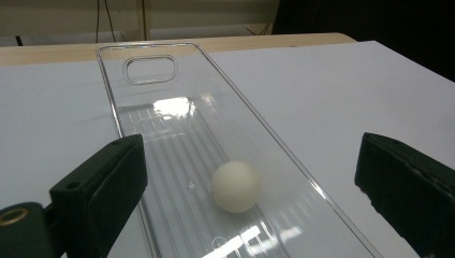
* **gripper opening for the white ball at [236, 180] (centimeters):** 4
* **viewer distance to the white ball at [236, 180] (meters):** 0.18
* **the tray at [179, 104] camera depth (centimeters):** 29
